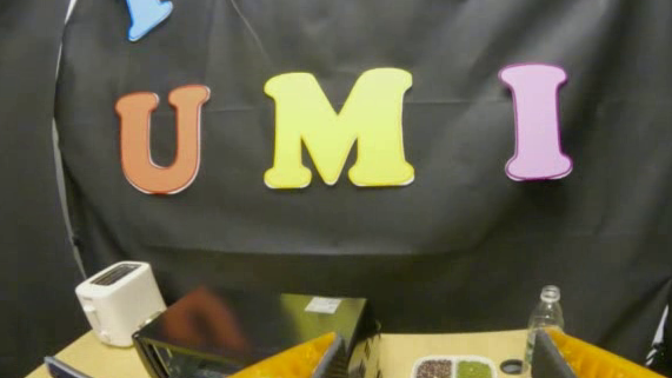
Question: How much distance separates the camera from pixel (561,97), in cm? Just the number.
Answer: 71.2

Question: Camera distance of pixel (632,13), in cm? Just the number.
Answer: 63.6

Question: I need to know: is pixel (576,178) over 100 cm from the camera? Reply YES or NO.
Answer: NO

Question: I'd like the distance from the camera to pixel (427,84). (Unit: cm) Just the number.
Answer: 79.7

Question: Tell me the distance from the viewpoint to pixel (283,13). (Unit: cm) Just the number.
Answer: 83.3

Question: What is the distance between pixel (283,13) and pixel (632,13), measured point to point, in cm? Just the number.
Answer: 90.7

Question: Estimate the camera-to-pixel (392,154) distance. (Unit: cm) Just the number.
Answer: 82.3

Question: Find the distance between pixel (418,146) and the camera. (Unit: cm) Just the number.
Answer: 80.9

